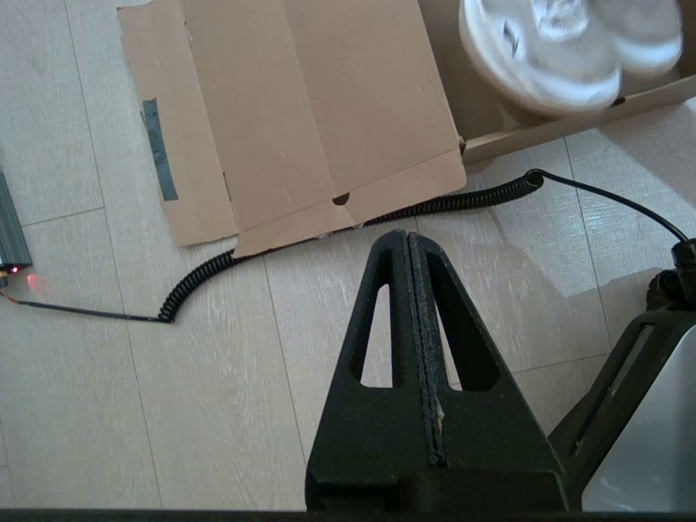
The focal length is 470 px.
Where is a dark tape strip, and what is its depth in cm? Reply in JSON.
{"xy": [150, 107], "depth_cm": 66.9}
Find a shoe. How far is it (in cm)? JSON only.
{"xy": [536, 46], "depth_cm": 47.5}
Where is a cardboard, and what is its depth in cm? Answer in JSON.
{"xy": [304, 140], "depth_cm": 60.3}
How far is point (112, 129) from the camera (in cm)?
67.6
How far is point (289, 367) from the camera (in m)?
0.65
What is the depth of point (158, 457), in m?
0.67
